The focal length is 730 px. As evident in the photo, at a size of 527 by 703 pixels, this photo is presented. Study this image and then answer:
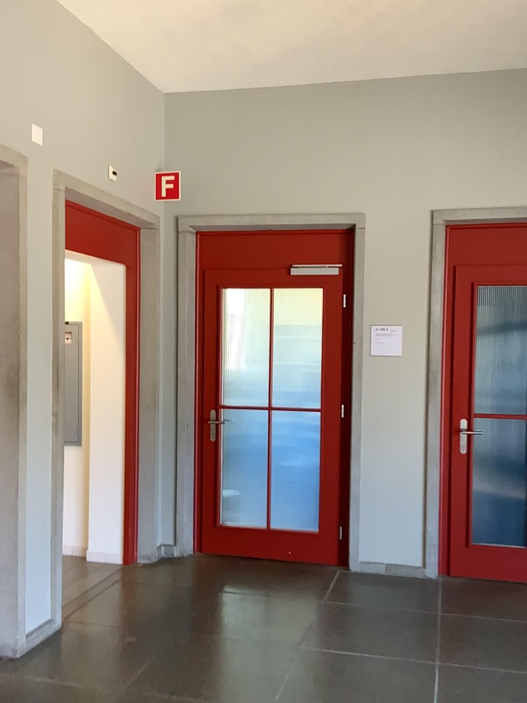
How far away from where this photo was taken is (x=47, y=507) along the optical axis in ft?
12.6

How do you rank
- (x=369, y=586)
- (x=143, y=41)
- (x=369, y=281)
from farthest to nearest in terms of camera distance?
(x=369, y=281) → (x=369, y=586) → (x=143, y=41)

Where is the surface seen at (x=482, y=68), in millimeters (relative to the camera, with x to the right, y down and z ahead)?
(1414, -1823, 4689)

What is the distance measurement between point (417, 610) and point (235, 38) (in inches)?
138

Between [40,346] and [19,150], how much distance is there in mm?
974

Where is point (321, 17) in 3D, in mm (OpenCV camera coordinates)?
(312, -1792, 3927)

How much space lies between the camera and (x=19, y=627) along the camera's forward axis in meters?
3.64

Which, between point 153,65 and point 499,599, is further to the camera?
point 153,65

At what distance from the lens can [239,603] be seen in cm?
434

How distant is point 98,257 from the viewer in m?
4.64

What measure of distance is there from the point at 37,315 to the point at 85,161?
102 centimetres

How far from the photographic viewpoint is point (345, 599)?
4.41m

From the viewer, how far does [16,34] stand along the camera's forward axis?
3552 mm

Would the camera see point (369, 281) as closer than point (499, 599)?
No

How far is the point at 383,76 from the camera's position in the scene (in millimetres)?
4901

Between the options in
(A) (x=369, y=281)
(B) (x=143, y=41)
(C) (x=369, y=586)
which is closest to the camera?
(B) (x=143, y=41)

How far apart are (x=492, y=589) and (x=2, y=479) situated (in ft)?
10.1

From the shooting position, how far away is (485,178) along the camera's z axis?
4839 mm

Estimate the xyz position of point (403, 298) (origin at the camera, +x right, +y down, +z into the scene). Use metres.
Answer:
(0.96, -0.36, 4.94)

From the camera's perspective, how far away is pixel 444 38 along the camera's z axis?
13.6 ft

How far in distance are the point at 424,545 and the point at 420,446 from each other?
674 mm

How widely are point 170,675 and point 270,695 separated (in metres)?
0.50
